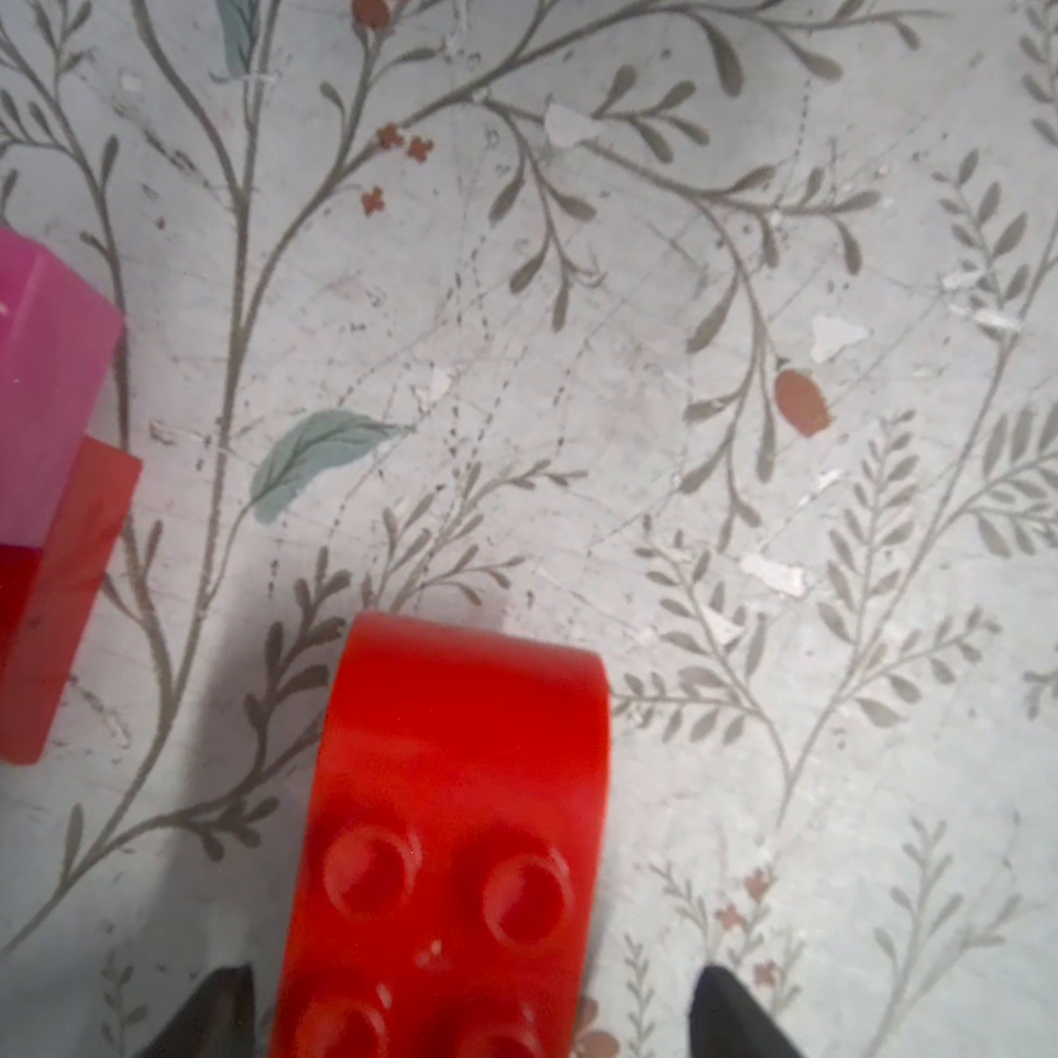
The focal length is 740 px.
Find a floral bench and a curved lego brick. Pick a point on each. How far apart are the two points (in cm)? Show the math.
Floral bench: pixel (1010, 498), depth ≈ 11.8 cm
Curved lego brick: pixel (441, 875), depth ≈ 8.0 cm
Offset across the image ≈ 9.9 cm
Depth offset = 11.8 - 8.0 = 3.8 cm
Straight-line distance = √(offset across the image² + depth offset²) = √(9.9² + 3.8²) = 10.6 cm
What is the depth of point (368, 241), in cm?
11.8
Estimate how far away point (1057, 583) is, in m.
0.118
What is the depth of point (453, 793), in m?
0.080
